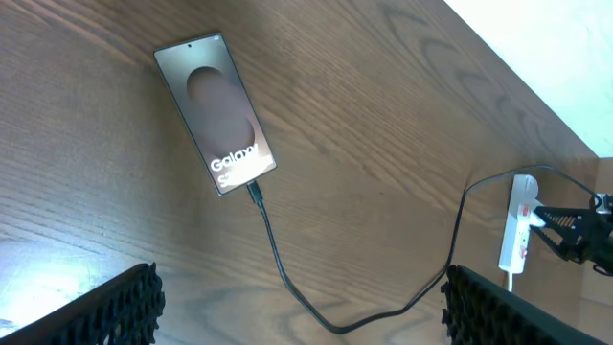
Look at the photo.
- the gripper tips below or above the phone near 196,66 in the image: Below.
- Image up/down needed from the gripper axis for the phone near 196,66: Up.
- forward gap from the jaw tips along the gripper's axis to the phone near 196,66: 27.1 cm.
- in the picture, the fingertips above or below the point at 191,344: Above.
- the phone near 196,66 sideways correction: Left by 11.9 cm.
